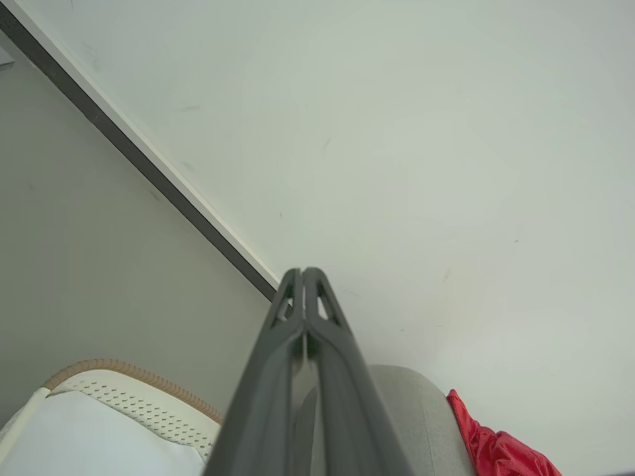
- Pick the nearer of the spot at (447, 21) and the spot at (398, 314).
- the spot at (447, 21)
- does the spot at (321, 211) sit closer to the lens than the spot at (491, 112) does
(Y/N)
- N
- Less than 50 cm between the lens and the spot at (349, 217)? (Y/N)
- N
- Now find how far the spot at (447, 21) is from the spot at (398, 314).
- 65.7 cm
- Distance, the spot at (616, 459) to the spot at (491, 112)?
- 155.4 cm
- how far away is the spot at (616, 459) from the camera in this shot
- 123.8 cm
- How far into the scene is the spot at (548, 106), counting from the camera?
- 57.7 cm
